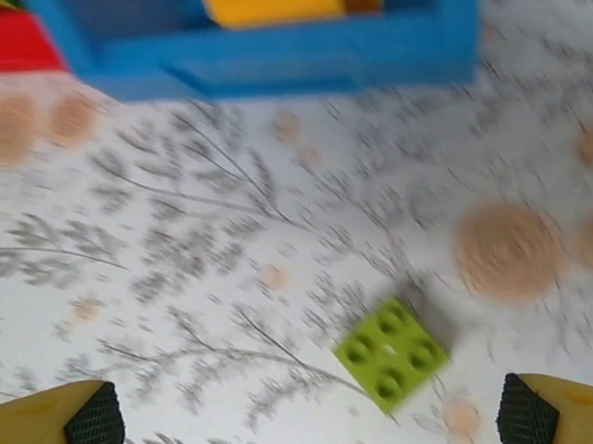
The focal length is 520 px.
Input: Could a parallel gripper set to 0.06 m close around the lone green brick? True or false?
Output: true
Input: dist the table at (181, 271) to the blue bin at (273, 58)?
Output: 0.109 m
Input: distance camera the blue bin
Output: 0.183 m
Input: Of the lone green brick and the table, which one is farther from the camera?
Output: the table
